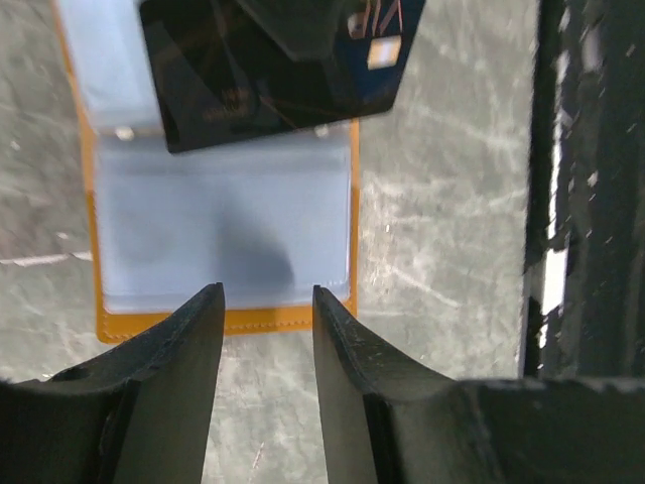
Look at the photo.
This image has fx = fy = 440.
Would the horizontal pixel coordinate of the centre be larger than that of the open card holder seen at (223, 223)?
yes
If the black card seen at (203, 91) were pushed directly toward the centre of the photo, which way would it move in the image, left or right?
right
